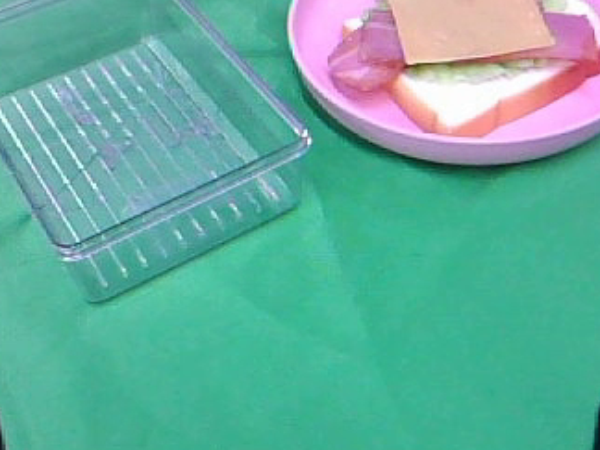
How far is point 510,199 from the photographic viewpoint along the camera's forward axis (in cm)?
47.4

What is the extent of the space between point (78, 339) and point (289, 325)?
0.326 feet

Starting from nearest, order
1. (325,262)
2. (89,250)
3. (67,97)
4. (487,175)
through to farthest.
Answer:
(89,250), (325,262), (487,175), (67,97)

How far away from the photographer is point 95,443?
0.39 metres

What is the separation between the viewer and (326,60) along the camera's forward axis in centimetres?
53.9

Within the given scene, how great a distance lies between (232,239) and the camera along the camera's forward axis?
46.6 cm

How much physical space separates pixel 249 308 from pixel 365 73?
156 millimetres

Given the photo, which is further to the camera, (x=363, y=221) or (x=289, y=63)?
(x=289, y=63)

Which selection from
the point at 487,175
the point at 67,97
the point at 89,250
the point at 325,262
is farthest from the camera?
the point at 67,97

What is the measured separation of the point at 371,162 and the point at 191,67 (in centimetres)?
12.9

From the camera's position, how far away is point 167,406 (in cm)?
40.5

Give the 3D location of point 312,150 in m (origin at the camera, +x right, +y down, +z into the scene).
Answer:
(0.007, -0.041, 0.504)

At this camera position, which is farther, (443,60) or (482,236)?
(443,60)

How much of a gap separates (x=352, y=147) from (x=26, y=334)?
0.20 m

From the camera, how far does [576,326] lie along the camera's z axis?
16.64 inches

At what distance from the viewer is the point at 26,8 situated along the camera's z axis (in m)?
0.53

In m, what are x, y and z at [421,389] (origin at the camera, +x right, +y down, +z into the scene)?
(0.054, 0.073, 0.405)

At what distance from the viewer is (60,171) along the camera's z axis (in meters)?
0.50

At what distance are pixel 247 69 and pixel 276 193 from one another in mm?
70

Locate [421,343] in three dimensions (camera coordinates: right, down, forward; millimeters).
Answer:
(56, 55, 420)

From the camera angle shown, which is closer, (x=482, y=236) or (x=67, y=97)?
(x=482, y=236)

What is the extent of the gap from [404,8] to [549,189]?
13.8cm

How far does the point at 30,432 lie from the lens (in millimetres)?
400
